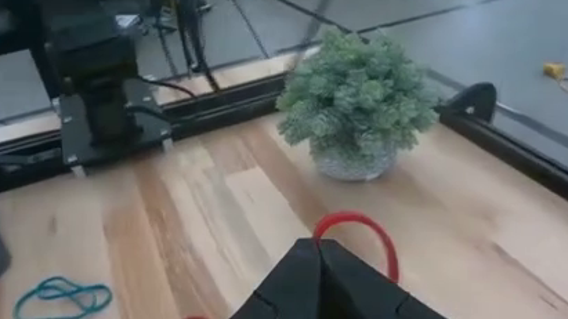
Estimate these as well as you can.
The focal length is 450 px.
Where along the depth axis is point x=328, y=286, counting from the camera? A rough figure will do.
8 centimetres
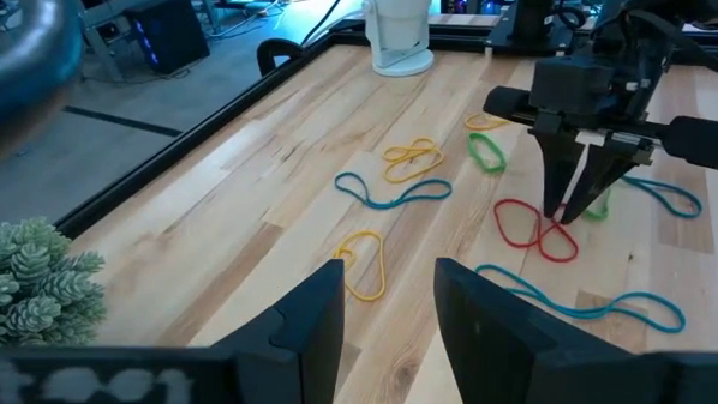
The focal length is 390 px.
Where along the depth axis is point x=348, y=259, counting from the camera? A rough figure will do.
36 centimetres
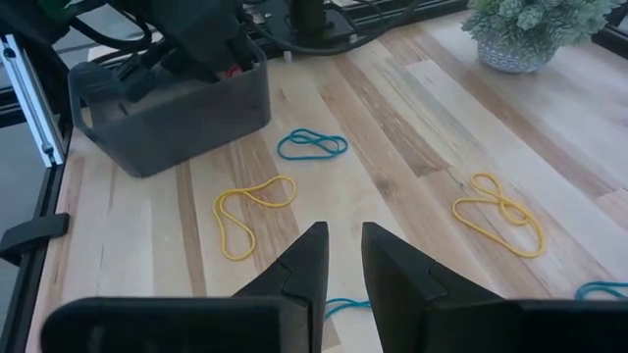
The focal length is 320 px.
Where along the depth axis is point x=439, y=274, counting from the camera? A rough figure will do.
7 centimetres
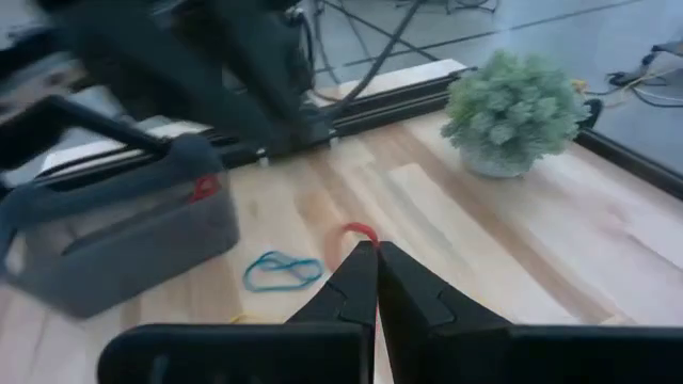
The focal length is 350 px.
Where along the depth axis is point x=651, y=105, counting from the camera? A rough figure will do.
222 centimetres
